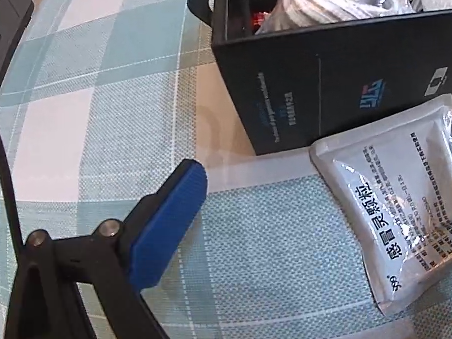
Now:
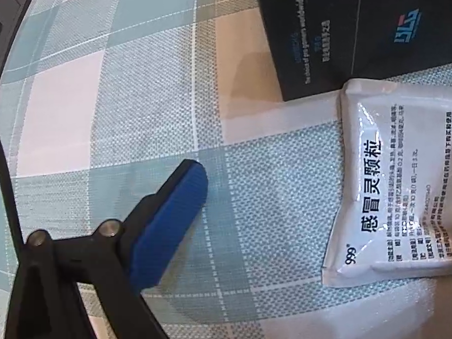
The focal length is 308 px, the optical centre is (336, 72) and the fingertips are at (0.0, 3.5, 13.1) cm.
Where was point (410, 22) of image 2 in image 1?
[375, 90]
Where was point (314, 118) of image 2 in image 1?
[284, 174]
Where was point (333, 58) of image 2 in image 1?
[300, 122]
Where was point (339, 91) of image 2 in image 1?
[308, 148]
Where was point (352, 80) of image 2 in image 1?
[319, 141]
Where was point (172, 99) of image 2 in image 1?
[154, 145]
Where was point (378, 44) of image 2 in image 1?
[344, 109]
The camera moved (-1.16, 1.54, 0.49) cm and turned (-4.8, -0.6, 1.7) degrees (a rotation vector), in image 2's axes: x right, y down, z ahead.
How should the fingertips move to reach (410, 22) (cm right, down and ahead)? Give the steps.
In image 1: (375, 90)
Lens distortion: small
Corrected for the turn = (375, 90) rotated by (4.8, 0.6, -1.7) degrees = (378, 63)
Disparity in y = 63 - 22 = 41 px
Pixels from centre = 63 - 72 = -9 px
Depth = (focal length × move down - pixels from centre × move ahead) / disparity = (308 × 1.54 - (-9) × 0.49) / 41 = (474.32 - (-4.41)) / 41 = 478.73 / 41 = 11.7 cm
Right of the camera = (x - centre x) × depth / focal length = (410 - 336) × 11.7 / 308 = 2.8 cm
Down from the camera = (y - centre y) × depth / focal length = (22 - 72) × 11.7 / 308 = -1.9 cm
From the fingertips = (right, down, depth) - fingertips = (2.8, -1.9, 11.7) - (0.0, 3.5, 13.1) = (2.8, -5.4, -1.4) cm
Between the fingers? no
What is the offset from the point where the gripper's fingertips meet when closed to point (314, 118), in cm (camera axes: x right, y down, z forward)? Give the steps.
In image 1: (284, 174)
Lens distortion: too large to triangulate
Depth ≈ 13.1 cm
Right of the camera = (x - centre x) × depth / focal length = (314 - 336) × 13.1 / 308 = -0.9 cm
Down from the camera = (y - centre y) × depth / focal length = (118 - 72) × 13.1 / 308 = 2.0 cm
From the fingertips = (right, down, depth) - fingertips = (-0.9, 2.0, 13.1) - (0.0, 3.5, 13.1) = (-0.9, -1.5, 0.0) cm
Between the fingers? maybe
